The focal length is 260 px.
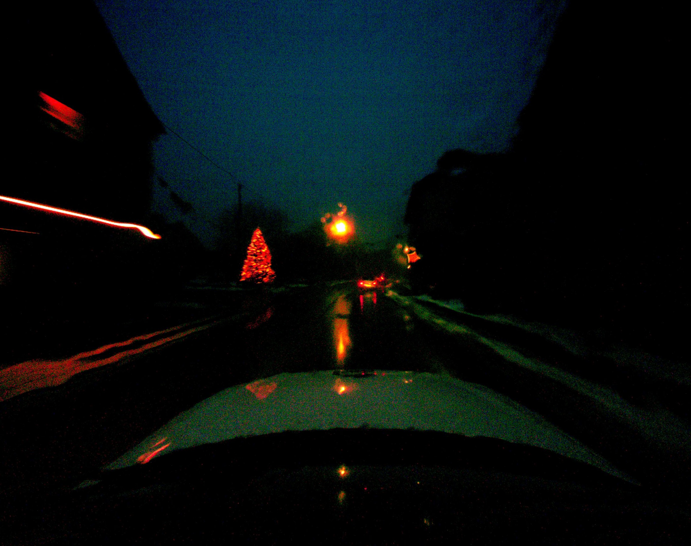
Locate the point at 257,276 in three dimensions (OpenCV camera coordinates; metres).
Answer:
(-7.88, 0.45, 21.96)

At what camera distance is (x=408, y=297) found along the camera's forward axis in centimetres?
1561

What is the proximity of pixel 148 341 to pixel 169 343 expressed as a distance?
35 centimetres

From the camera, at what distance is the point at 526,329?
6.25 m

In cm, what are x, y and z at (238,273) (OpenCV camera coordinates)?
(-1096, 16, 2535)

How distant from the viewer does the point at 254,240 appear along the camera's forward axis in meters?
22.6

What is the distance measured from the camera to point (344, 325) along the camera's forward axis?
7.42 m

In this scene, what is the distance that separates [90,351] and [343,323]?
538 cm

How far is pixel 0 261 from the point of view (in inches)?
174

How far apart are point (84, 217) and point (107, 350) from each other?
2386 mm

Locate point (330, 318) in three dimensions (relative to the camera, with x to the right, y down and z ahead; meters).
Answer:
(-0.66, 1.57, 8.74)

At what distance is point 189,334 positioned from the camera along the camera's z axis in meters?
6.02

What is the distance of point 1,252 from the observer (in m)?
4.43

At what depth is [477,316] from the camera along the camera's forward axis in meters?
8.29

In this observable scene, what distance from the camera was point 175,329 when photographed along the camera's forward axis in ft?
20.0
